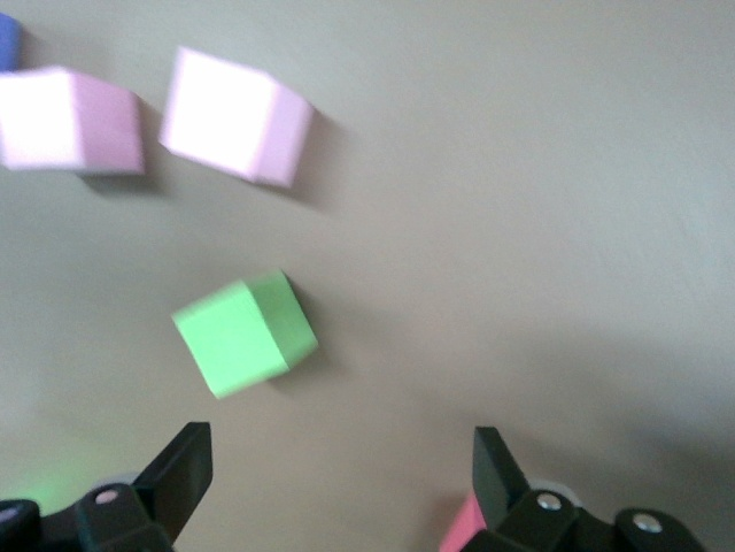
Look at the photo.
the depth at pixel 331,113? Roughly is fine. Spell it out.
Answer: Thirty-one centimetres
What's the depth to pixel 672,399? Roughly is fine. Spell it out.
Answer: Thirty centimetres
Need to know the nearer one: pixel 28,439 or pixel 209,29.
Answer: Pixel 209,29
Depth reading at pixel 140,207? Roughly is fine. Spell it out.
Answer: Thirty-five centimetres
